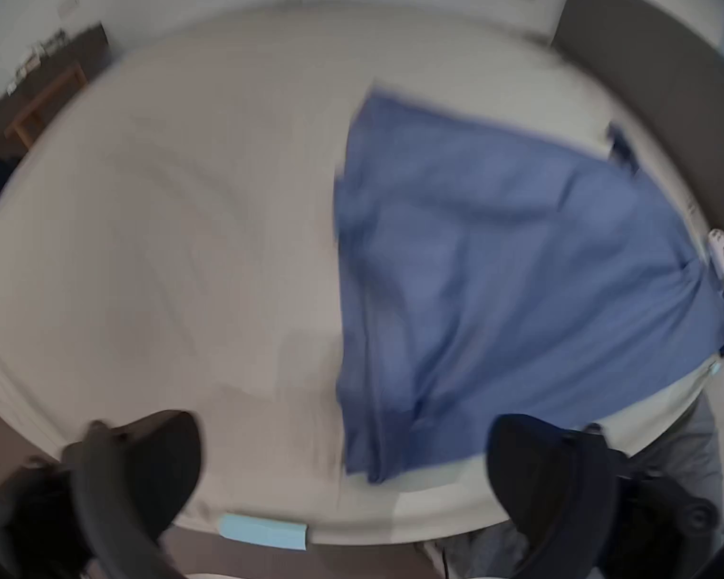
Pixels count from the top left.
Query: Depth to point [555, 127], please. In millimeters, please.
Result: 289 mm
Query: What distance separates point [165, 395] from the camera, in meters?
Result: 0.149 m
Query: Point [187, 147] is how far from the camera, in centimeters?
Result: 23.6 cm
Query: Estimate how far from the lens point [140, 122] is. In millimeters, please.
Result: 273 mm
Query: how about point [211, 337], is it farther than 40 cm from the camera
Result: nope
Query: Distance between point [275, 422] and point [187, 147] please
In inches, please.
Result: 11.7 in
